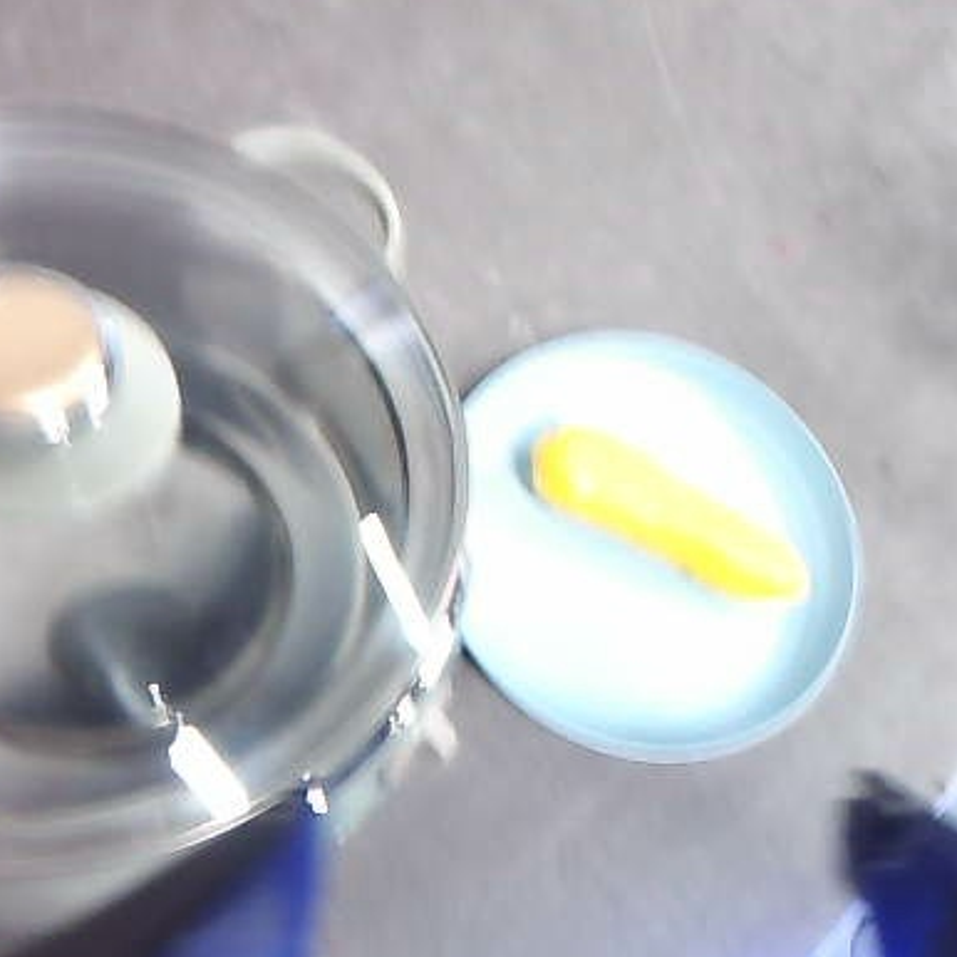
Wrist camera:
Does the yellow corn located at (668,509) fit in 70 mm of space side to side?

yes

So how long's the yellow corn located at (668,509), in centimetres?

about 13.8 cm

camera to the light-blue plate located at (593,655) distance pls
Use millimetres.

about 488 mm

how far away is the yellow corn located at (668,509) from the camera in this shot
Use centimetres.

about 49.1 cm

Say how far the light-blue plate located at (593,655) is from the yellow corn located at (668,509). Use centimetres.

about 7.2 cm

